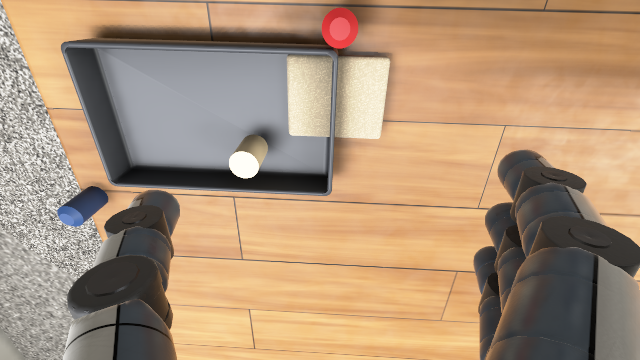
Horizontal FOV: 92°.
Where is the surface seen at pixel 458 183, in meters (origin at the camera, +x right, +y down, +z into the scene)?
(0.199, 0.005, 0.442)

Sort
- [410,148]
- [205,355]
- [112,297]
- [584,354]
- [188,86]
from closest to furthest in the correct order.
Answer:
[584,354], [112,297], [188,86], [410,148], [205,355]

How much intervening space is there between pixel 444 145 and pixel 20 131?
5.679 feet

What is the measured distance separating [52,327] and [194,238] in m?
2.324

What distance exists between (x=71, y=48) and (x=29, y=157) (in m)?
1.480

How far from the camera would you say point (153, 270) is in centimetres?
8.8

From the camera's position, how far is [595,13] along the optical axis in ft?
1.090

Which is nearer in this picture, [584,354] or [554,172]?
[584,354]

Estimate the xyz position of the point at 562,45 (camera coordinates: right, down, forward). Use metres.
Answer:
(0.275, -0.152, 0.349)

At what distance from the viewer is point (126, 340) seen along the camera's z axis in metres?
0.068

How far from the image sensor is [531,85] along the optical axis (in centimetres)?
37.2

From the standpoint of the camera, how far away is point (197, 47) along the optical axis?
323 millimetres

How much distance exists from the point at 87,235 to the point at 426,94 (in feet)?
6.106

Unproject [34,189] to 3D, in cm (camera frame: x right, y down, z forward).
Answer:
(-137.1, 4.6, 147.8)

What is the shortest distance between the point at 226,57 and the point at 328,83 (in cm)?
12.6

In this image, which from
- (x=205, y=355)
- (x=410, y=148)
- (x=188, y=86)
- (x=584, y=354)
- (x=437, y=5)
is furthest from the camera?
(x=205, y=355)

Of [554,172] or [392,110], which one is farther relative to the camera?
[392,110]

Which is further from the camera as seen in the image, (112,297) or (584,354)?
(112,297)

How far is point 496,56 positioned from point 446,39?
0.063 m

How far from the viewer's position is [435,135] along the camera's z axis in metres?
0.409

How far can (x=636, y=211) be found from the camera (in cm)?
45.0

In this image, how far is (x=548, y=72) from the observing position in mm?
364

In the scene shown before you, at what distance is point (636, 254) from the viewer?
0.061 m
